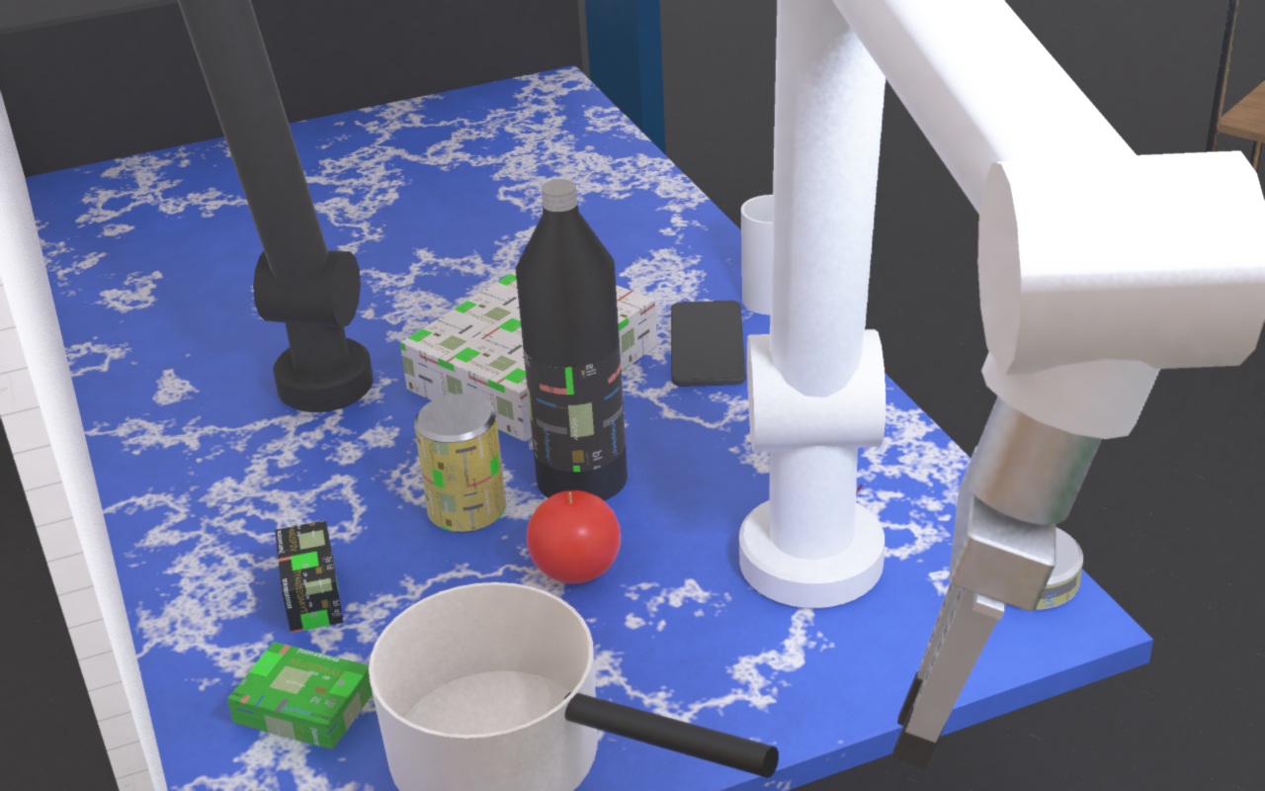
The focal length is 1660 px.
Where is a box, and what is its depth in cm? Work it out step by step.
Location: (301, 695)
Endpoints: (243, 678), (359, 710)
Apparent size = sqrt((359 - 243)**2 + (710 - 678)**2) = 120 px
Real size ~ 9.9 cm
Depth = focal length * real size / apparent size = 1660 * 9.9 / 120 = 136.9 cm
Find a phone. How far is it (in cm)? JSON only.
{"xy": [707, 343], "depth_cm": 176.8}
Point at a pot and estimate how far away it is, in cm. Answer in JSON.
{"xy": [506, 683], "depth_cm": 135.9}
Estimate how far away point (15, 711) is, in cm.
225.7
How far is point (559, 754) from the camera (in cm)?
123.0
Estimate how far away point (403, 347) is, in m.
1.703
